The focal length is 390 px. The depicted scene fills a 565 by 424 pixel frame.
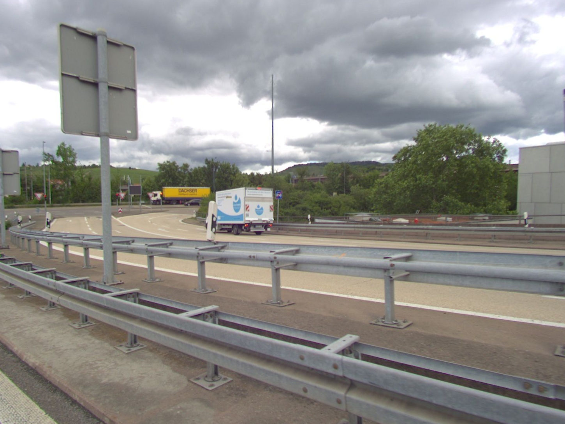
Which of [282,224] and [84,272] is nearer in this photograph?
[84,272]

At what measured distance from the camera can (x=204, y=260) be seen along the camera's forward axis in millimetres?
5166

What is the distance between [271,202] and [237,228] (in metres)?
2.84

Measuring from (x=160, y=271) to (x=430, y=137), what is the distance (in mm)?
51455

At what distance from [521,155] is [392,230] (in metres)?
54.8

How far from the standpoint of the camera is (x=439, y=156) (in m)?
52.8

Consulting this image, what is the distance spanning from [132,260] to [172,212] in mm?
61570

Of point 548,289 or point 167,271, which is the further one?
point 167,271

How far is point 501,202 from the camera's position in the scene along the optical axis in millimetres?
51752

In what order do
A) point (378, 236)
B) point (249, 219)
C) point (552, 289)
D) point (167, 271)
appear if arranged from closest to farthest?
point (552, 289) → point (167, 271) → point (378, 236) → point (249, 219)

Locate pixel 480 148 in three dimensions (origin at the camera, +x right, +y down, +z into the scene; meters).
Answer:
(25.40, -7.95, 53.20)

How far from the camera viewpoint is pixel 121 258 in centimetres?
1080

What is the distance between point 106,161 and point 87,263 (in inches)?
165

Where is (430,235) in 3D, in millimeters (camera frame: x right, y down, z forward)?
(6859, 1104, 18945)

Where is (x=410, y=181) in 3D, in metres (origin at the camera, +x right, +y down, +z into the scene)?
(17.17, -4.02, 54.58)

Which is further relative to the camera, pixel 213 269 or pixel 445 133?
pixel 445 133

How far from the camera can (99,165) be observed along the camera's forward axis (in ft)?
18.7

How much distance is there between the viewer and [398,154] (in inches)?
2443

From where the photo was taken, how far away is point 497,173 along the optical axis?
52.3m

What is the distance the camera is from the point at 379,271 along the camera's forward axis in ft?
13.1

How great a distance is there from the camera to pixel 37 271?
7.33 m

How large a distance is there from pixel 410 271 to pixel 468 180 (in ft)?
183

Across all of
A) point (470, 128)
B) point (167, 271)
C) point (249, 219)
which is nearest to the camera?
point (167, 271)
